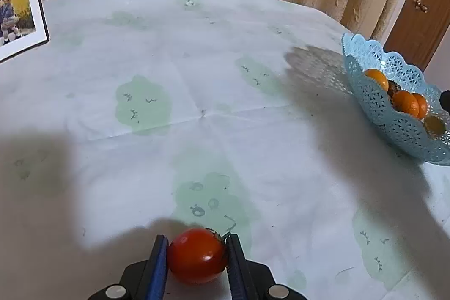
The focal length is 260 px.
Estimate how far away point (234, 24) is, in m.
0.318
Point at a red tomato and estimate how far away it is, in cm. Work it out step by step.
Pixel: (196, 256)
Opposite edges: (197, 227), (197, 284)
Span in pixels = 284 − 227 = 57 px
Actual span ≈ 2.5 cm
Distance from the camera = focal length × actual span / span in pixels = 260 × 2.5 / 57 = 11.4 cm
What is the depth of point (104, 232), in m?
0.131
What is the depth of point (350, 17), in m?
0.724
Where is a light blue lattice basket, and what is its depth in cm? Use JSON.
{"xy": [412, 134], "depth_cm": 16.5}
